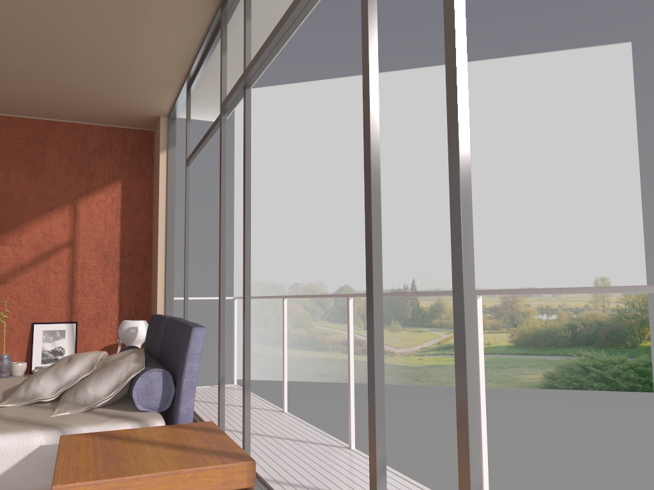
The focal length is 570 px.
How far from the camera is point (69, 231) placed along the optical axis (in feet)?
21.4

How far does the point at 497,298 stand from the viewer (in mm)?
21407

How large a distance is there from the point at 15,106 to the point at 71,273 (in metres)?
1.91

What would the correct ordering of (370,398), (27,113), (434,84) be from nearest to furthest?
1. (370,398)
2. (27,113)
3. (434,84)

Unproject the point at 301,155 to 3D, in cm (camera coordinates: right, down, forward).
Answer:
(-108, -380, 2416)

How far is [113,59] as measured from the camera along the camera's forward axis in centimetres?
494

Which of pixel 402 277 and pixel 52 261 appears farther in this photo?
pixel 402 277

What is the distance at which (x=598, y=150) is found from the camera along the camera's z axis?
2088 cm

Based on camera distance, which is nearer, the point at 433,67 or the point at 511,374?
the point at 511,374

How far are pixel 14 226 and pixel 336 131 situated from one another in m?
18.5

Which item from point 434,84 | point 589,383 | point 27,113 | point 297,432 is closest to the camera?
point 297,432

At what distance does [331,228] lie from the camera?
23.5m

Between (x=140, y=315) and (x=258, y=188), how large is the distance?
1817cm

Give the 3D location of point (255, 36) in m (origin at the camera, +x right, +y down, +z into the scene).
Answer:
(-0.58, -1.68, 4.56)

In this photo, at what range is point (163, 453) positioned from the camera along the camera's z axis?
181cm

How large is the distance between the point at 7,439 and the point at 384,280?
20.9 metres

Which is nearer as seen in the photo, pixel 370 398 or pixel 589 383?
pixel 370 398

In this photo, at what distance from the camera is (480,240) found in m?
21.8

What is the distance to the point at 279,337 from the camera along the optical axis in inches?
934

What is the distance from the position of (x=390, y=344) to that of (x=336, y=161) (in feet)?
25.8

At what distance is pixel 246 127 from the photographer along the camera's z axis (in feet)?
11.5

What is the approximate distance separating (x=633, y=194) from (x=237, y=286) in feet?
52.1

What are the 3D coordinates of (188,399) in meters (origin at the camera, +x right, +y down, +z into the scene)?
(-0.60, 0.67, 2.44)
